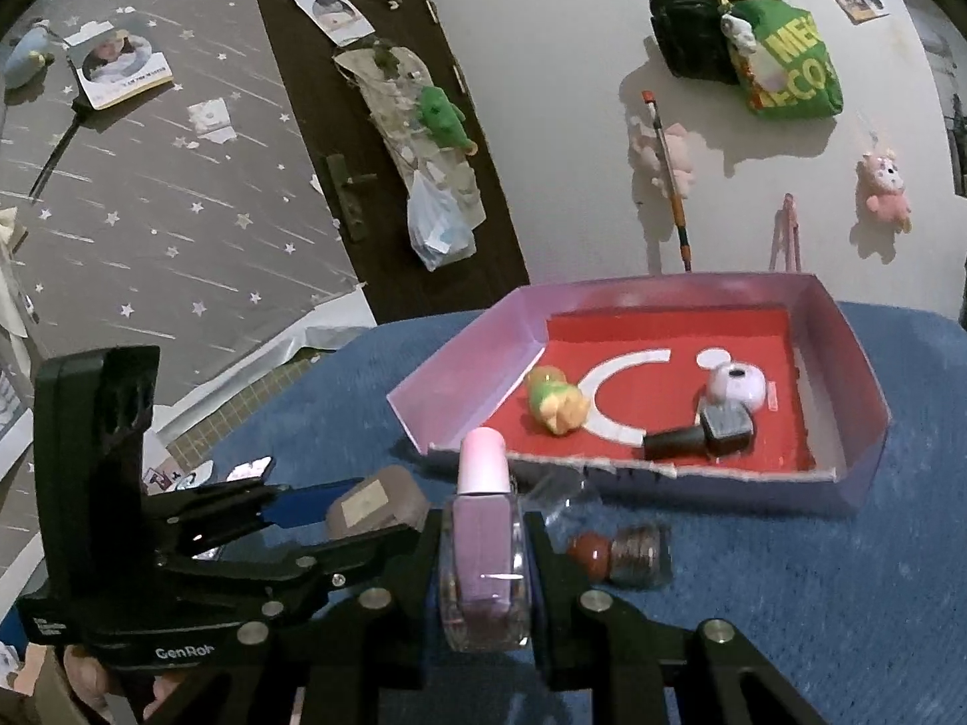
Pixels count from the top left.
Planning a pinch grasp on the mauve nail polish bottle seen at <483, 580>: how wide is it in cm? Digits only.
2

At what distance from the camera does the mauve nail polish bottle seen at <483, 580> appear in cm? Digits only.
9

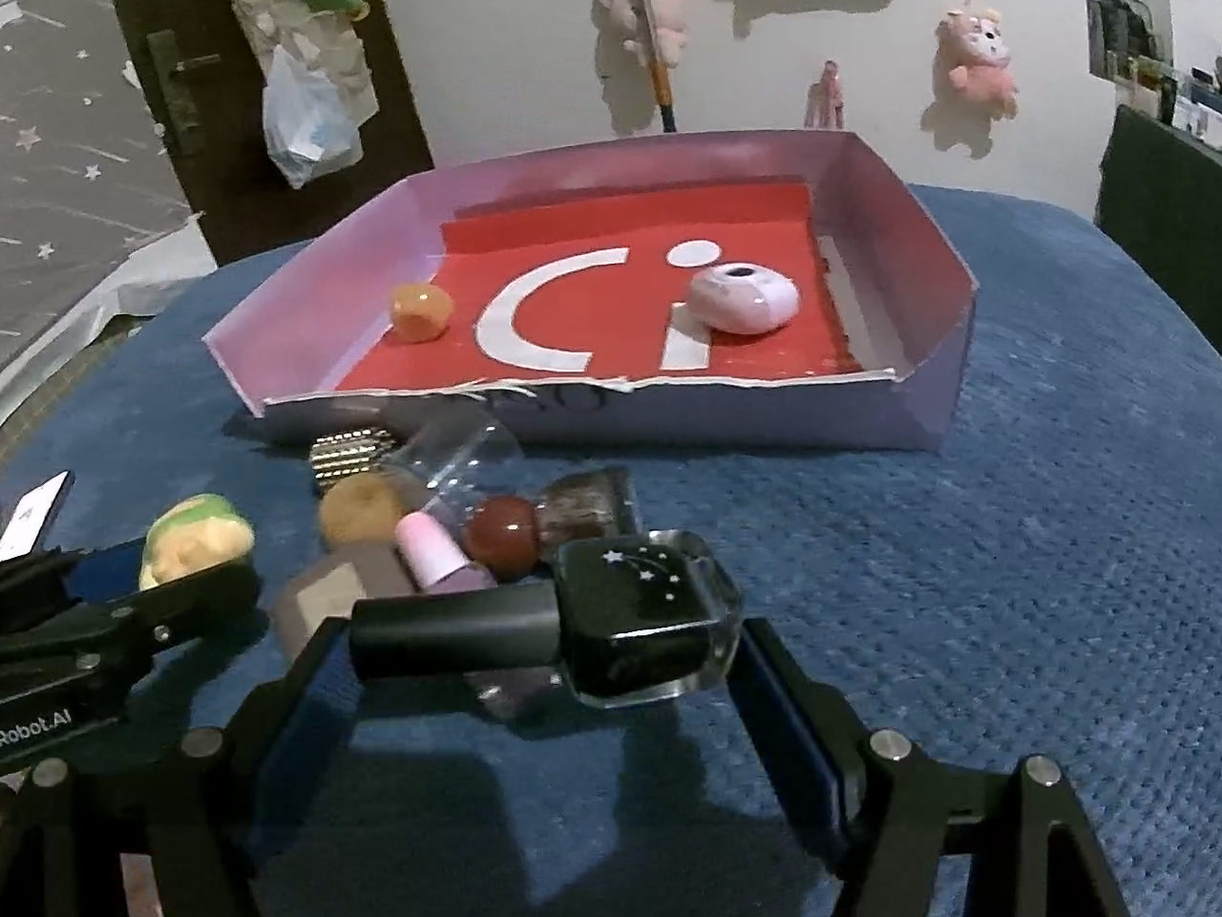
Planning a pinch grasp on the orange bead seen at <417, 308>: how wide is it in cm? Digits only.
3

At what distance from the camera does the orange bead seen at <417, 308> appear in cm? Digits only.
31

